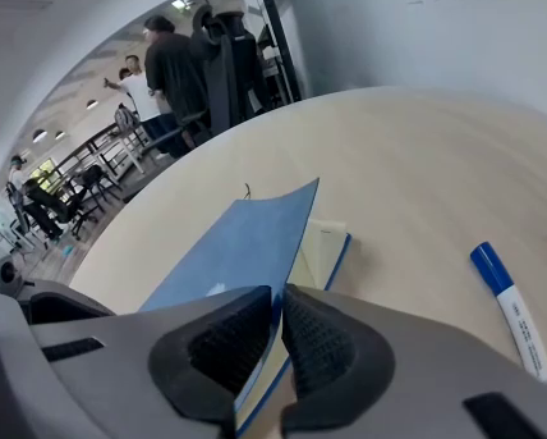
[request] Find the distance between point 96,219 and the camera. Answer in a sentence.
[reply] From the lens, point 96,219 is about 243.8 cm away.
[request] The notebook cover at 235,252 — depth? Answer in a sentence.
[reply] Relative to the camera, the notebook cover at 235,252 sits at a depth of 18.9 cm.
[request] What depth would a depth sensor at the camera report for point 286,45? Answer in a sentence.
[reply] Relative to the camera, point 286,45 sits at a depth of 60.6 cm.
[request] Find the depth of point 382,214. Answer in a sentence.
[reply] The estimated depth of point 382,214 from the camera is 17.4 cm.
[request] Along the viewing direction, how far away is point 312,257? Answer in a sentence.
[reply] From the viewpoint of this photo, point 312,257 is 16.6 cm away.
